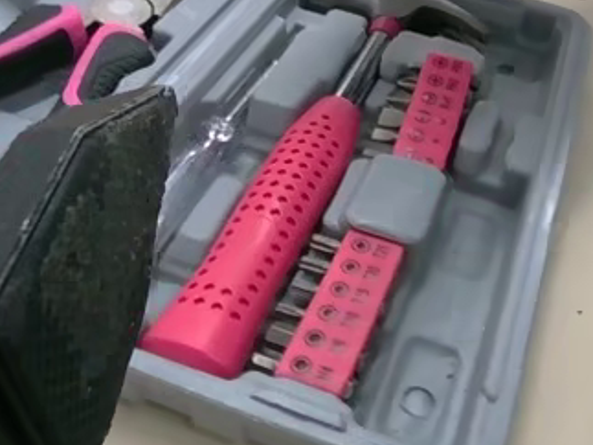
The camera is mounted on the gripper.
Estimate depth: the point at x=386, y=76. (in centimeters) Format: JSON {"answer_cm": 24.7}
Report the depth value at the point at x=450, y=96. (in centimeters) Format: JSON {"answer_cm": 22.8}
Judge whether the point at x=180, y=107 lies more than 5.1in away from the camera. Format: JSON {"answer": true}
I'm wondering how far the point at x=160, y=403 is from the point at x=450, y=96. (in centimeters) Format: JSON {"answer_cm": 13.0}
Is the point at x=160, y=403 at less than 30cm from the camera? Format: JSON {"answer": true}
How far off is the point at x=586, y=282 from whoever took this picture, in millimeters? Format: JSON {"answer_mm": 198}
